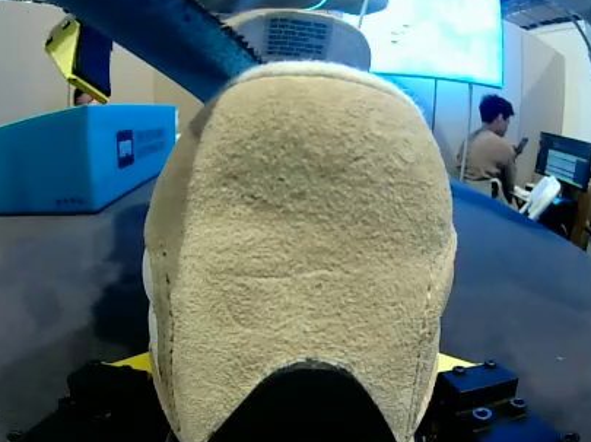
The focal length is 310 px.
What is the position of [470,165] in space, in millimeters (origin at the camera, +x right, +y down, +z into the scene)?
(1076, -348, 1663)

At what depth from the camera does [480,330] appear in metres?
0.161

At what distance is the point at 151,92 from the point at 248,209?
286.3 cm

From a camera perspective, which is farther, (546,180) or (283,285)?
(546,180)

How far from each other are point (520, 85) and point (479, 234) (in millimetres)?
2434

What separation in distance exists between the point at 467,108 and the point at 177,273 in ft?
7.189

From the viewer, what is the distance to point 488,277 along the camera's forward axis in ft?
0.732

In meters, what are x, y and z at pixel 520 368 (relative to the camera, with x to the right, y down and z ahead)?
(0.127, 0.082, 0.125)

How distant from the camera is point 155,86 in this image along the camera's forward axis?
235.3 cm

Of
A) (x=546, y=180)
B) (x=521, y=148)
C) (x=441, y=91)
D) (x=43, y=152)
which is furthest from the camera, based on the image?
(x=441, y=91)

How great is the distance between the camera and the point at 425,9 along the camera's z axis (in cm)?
145.4

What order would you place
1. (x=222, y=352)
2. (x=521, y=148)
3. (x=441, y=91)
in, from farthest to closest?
(x=441, y=91) > (x=521, y=148) > (x=222, y=352)

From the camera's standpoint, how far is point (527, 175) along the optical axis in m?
2.074

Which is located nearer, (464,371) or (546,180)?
(464,371)

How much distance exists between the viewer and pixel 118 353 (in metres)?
0.135

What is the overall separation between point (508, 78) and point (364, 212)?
2634 millimetres

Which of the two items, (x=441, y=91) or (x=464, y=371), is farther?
(x=441, y=91)

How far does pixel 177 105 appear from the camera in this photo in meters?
2.384

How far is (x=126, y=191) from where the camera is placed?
42.5cm

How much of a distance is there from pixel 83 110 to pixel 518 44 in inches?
110.41

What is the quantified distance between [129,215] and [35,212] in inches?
6.71

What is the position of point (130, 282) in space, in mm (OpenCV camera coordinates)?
(-122, 45, 203)

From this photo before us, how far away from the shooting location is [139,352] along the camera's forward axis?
13.9cm
